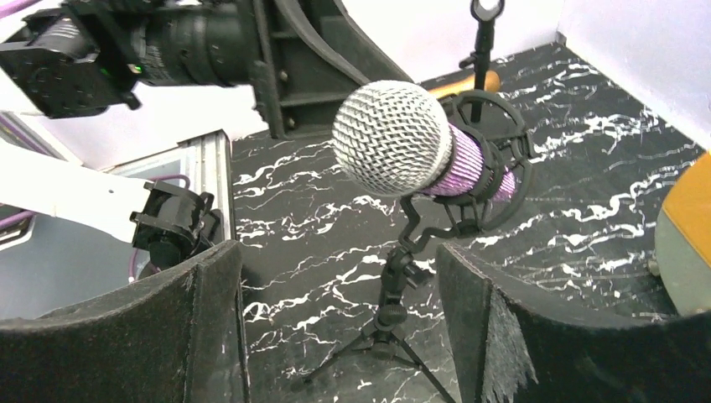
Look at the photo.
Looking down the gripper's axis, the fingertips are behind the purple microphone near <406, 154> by 2.8 cm.
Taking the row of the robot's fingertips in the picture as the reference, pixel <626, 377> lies below it.
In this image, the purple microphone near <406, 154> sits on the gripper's right.
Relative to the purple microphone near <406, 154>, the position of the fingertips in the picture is lower.
